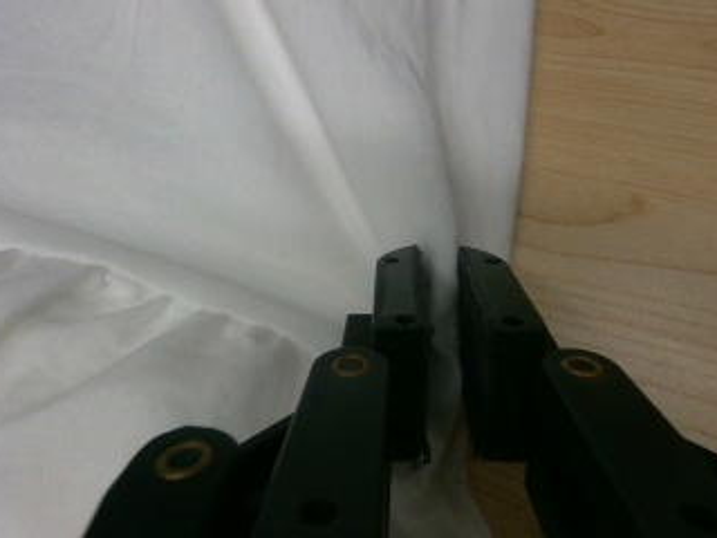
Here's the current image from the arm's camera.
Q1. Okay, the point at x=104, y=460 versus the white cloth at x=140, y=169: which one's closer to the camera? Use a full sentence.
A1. The nearer to the camera, of the point at x=104, y=460 and the white cloth at x=140, y=169, is the point at x=104, y=460.

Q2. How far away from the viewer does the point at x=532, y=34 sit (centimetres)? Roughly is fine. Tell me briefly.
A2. The depth of the point at x=532, y=34 is 15 cm.

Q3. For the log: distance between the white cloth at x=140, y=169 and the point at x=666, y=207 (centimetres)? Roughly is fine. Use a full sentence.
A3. As the crow flies, the white cloth at x=140, y=169 to the point at x=666, y=207 is 13 cm.

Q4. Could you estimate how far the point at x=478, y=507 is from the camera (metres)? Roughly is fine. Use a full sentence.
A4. The camera is separated from the point at x=478, y=507 by 0.08 m.

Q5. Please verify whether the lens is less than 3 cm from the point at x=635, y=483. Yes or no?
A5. no

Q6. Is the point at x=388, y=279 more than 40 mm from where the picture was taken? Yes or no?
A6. yes

